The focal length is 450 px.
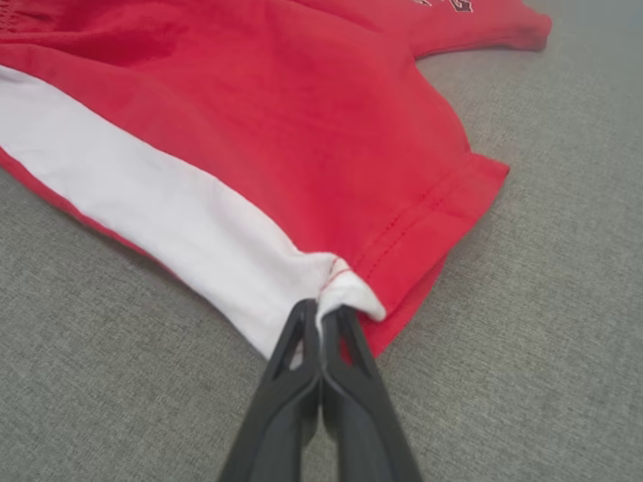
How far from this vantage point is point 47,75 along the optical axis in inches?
8.28

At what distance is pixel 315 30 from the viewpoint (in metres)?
0.223

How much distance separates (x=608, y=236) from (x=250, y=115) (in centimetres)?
16.2

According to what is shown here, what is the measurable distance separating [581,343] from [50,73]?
253mm

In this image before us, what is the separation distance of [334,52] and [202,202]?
0.328ft

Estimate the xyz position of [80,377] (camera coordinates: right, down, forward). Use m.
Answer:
(-0.086, 0.049, 0.154)

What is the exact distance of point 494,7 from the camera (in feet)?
0.927

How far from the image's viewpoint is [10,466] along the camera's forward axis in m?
0.141

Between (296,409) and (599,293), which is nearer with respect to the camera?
(296,409)

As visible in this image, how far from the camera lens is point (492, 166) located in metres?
0.197

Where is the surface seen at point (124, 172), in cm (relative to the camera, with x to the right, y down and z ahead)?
(-8.1, -2.8, 18.3)

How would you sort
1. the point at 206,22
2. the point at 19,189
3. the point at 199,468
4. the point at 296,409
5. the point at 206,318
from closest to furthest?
the point at 296,409, the point at 199,468, the point at 206,318, the point at 19,189, the point at 206,22

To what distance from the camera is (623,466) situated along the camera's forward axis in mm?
132

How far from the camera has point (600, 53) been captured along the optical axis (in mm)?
277

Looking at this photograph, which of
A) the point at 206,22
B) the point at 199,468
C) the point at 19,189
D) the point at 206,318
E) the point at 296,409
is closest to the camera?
the point at 296,409

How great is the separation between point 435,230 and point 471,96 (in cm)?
10.9

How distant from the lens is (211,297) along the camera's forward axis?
0.152 meters

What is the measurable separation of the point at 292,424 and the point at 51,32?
247 millimetres

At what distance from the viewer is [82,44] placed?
22.8 cm

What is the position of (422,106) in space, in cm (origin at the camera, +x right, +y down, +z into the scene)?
(4.7, -6.2, 21.2)

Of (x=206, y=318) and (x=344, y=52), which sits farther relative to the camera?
(x=344, y=52)

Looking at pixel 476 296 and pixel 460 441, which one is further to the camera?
pixel 476 296

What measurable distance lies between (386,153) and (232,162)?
2.47 inches
